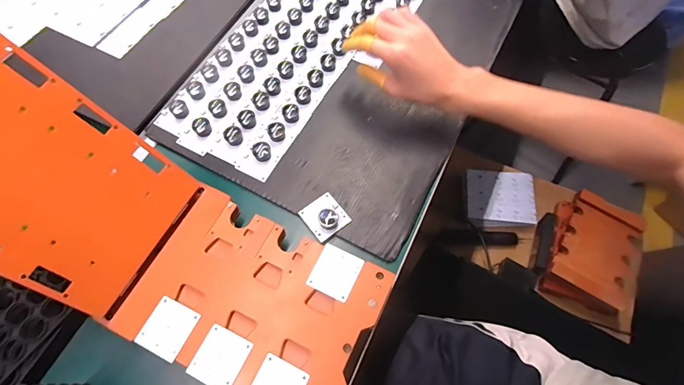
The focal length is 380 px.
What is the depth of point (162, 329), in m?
0.364
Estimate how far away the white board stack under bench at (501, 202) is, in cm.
102.2
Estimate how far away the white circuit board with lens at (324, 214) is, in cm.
44.6
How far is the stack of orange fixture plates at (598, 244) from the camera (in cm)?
94.2
